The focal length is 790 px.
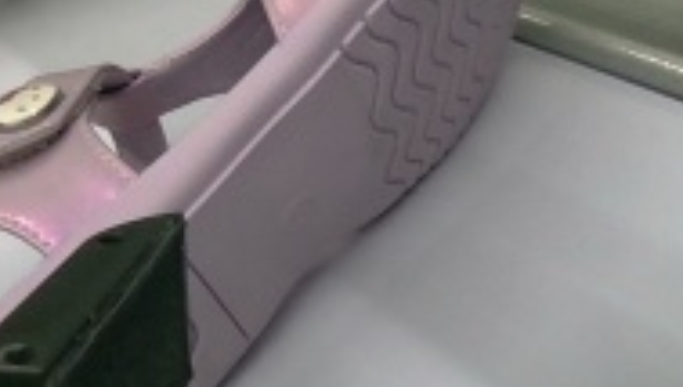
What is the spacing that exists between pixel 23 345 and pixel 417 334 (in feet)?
0.39

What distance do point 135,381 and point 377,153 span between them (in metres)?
0.11

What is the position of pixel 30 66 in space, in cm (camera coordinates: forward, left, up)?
(29.7, 11.5, 4.7)

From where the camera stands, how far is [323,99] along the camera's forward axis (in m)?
0.16

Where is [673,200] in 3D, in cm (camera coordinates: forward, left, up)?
(18.6, -8.0, -0.2)

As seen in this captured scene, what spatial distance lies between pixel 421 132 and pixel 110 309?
12.4 centimetres

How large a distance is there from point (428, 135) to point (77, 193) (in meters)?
0.09

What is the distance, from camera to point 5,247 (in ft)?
0.75

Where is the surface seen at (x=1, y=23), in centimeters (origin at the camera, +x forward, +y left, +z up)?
(32.7, 13.8, 6.9)

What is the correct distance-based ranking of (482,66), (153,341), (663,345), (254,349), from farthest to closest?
(482,66)
(254,349)
(663,345)
(153,341)

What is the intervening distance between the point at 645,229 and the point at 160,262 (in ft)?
0.43

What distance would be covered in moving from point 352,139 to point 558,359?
0.06 metres

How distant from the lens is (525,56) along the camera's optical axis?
0.24 meters

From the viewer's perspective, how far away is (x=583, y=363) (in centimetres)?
16.2

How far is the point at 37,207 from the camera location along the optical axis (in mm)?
146

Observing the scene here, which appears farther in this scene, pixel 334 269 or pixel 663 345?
pixel 334 269

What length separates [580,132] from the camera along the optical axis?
0.687 ft

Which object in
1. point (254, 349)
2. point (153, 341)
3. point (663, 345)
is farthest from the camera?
point (254, 349)

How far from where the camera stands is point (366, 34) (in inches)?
6.15

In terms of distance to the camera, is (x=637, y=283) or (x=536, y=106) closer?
(x=637, y=283)

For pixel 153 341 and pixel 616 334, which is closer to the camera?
pixel 153 341

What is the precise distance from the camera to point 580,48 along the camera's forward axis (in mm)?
227

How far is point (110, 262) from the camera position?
0.279ft
